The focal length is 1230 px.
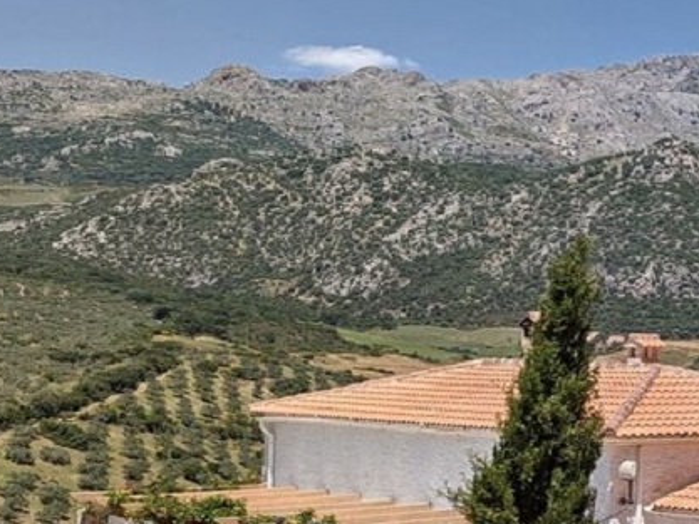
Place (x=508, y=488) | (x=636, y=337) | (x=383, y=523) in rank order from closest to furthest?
1. (x=508, y=488)
2. (x=383, y=523)
3. (x=636, y=337)

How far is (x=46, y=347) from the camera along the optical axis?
61.1m

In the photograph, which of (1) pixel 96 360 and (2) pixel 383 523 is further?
(1) pixel 96 360

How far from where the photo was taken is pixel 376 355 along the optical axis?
2807 inches

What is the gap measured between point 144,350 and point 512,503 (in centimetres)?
5152

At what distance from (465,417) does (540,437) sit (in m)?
10.7

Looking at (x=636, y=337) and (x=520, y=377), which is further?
(x=636, y=337)

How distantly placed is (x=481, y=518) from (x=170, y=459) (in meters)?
36.1

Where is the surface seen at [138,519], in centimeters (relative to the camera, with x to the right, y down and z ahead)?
(-314, 389, 1884)

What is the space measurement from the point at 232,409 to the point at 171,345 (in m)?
11.2

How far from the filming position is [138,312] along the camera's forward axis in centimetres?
7520

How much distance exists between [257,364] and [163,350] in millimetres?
4511

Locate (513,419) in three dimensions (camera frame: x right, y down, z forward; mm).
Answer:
(1342, 1293, 9961)

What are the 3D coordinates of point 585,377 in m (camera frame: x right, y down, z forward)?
(1.96, 0.96, 10.02)

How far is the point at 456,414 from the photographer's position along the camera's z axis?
2088 cm

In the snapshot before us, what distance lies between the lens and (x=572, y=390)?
9870 millimetres

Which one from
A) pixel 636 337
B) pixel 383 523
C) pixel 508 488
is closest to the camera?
pixel 508 488

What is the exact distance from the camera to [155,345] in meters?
62.2

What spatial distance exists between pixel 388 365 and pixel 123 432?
21042 millimetres

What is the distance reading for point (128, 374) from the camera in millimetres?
54895

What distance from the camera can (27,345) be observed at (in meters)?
61.7

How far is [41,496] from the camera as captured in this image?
39368mm

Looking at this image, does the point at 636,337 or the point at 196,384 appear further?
the point at 196,384
